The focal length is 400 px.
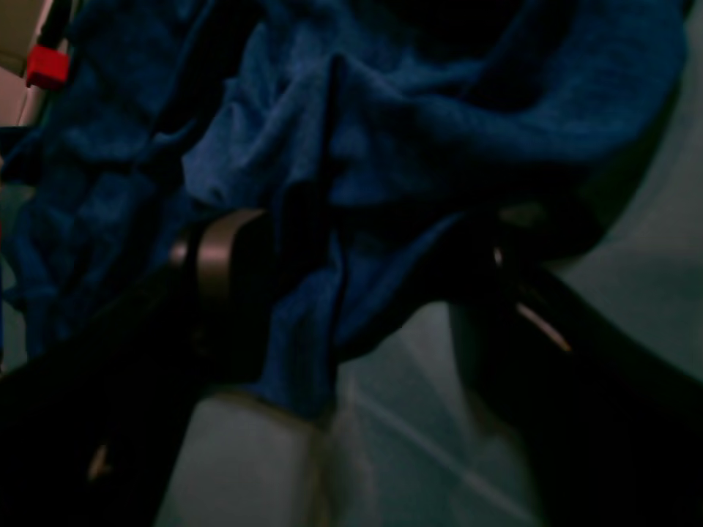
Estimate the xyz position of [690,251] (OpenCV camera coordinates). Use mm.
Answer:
(68, -2, 79)

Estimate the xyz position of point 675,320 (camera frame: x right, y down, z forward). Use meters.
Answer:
(0.066, 0.012, 0.080)

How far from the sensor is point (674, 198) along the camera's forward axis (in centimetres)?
8.1

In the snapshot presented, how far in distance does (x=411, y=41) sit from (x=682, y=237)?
9.1 cm

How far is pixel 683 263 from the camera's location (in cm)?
8.0

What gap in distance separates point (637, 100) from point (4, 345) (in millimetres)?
635

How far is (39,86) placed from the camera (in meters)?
0.40

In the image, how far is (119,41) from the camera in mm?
236

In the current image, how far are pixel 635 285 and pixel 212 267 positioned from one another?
0.09 m

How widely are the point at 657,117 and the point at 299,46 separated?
12.4cm

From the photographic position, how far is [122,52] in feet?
0.77

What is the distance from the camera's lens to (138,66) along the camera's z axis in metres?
0.23

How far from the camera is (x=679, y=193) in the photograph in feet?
0.26

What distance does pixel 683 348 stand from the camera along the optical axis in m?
0.08

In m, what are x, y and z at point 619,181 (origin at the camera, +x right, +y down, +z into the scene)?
(0.055, -0.017, 0.081)

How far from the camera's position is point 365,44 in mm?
132
